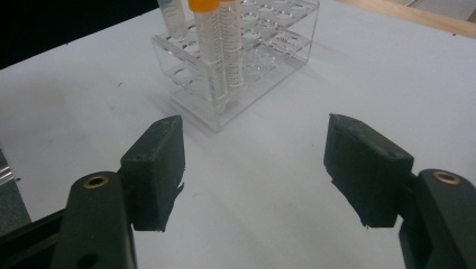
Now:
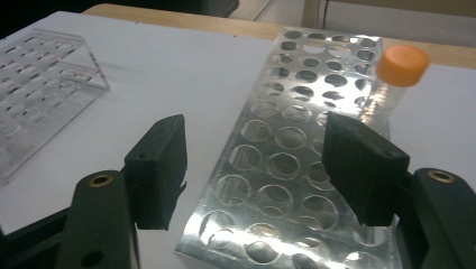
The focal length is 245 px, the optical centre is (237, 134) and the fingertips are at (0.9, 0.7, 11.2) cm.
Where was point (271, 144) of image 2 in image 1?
out of view
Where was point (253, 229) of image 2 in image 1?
out of view
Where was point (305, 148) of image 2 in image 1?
out of view
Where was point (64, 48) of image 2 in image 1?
[299, 10]
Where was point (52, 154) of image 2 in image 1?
[255, 115]
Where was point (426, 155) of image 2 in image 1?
out of view
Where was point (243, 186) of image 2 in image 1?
out of view
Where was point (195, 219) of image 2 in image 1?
out of view
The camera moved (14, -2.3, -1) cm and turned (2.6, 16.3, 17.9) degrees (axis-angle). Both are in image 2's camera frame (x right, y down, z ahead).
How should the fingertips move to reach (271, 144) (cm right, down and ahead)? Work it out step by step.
Match in image 1: out of view, so can't triangulate
Estimated depth ~ 15.9 cm
Right of the camera = (x - centre x) * depth / focal length = (271 - 237) * 15.9 / 245 = 2.2 cm
Down from the camera = (y - centre y) * depth / focal length = (144 - 134) * 15.9 / 245 = 0.6 cm
From the fingertips = (right, down, depth) - fingertips = (2.2, 0.6, 15.9) - (0.9, 0.7, 11.2) = (1.3, -0.1, 4.7) cm
Between the fingers? no
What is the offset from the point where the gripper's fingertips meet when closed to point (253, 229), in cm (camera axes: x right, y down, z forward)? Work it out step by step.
Match in image 1: out of view, so can't triangulate
Estimated depth ~ 12.3 cm
Right of the camera = (x - centre x) * depth / focal length = (253 - 237) * 12.3 / 245 = 0.8 cm
Down from the camera = (y - centre y) * depth / focal length = (229 - 134) * 12.3 / 245 = 4.8 cm
From the fingertips = (right, down, depth) - fingertips = (0.8, 4.8, 12.3) - (0.9, 0.7, 11.2) = (-0.1, 4.1, 1.1) cm
Between the fingers? no
